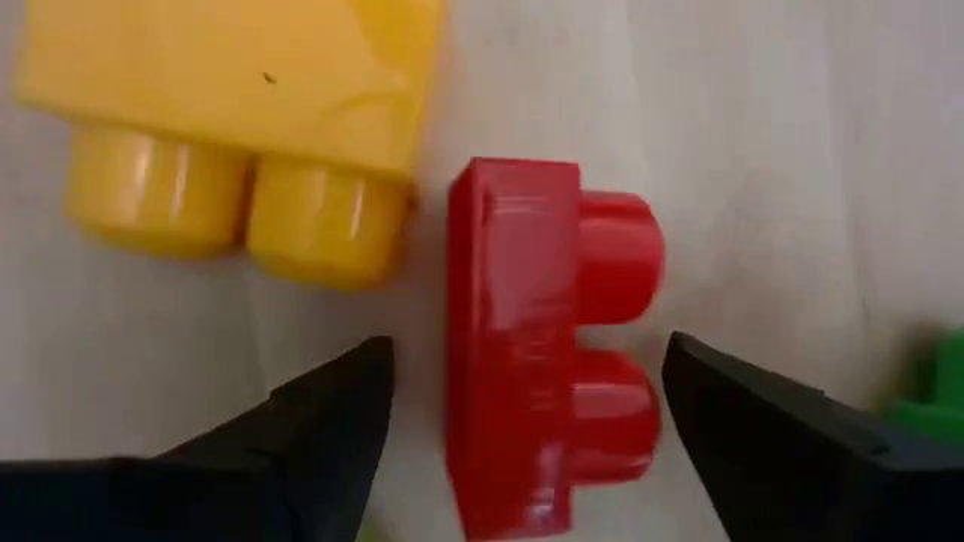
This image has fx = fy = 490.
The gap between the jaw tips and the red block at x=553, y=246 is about 0.037 m.
